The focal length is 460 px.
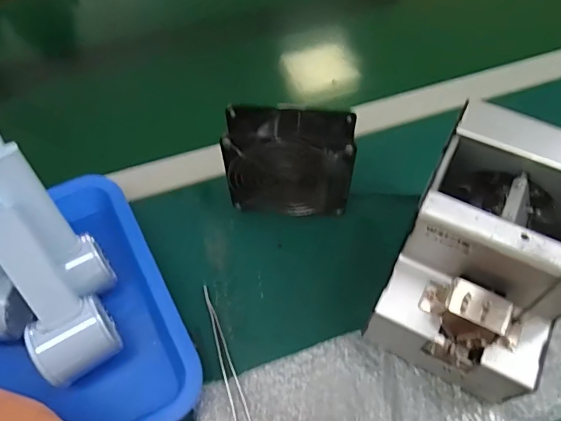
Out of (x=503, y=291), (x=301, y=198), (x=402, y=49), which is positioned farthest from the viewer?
(x=402, y=49)

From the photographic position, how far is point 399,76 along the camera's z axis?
3.130 ft

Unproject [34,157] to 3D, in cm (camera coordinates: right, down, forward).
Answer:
(-50.9, -10.9, 95.8)

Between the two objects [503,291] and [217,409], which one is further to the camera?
[217,409]

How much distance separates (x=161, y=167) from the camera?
1.741 ft

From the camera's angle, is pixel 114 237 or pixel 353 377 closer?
pixel 353 377

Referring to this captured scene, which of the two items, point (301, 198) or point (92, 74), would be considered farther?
point (92, 74)

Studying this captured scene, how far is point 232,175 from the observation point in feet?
1.405

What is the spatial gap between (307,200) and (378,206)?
0.272ft

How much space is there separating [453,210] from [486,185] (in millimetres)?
93

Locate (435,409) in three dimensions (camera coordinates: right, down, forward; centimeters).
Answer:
(13.1, 16.8, 38.2)

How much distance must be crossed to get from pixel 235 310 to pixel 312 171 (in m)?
0.150

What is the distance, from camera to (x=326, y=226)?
477 mm

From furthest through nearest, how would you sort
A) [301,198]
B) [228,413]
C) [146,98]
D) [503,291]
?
[146,98], [301,198], [228,413], [503,291]

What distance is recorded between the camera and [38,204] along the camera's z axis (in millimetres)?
379

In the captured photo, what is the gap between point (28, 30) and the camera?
981 millimetres

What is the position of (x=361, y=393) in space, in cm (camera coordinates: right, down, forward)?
(6.9, 15.5, 38.5)

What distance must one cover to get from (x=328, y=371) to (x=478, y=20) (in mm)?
757

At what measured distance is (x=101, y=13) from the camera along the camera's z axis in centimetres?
97.3

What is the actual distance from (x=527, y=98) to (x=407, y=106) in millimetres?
151

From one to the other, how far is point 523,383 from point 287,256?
232 millimetres

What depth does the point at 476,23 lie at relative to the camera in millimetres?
862

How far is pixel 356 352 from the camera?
40.1 centimetres
